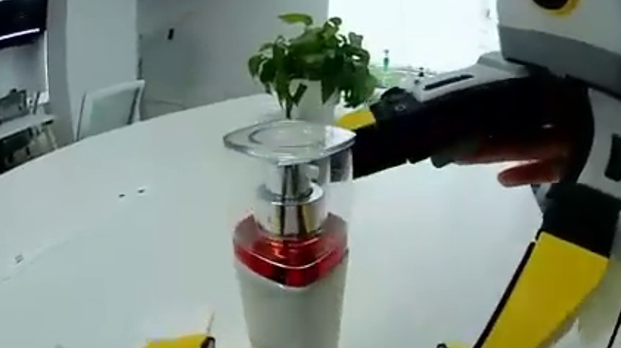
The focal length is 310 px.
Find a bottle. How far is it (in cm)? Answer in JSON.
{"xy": [291, 244], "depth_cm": 10.8}
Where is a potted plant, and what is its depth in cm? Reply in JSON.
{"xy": [310, 70], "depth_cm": 78.0}
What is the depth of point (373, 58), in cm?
218.7
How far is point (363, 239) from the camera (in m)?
0.355
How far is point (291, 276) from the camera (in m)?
0.106
